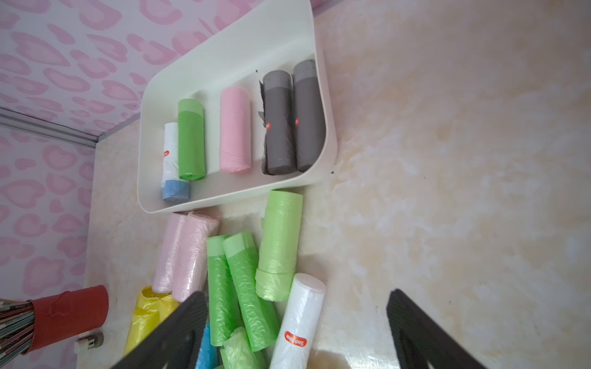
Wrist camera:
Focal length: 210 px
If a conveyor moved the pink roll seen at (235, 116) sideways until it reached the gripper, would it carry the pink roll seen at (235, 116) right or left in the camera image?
right
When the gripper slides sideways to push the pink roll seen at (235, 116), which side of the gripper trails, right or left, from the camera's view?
right
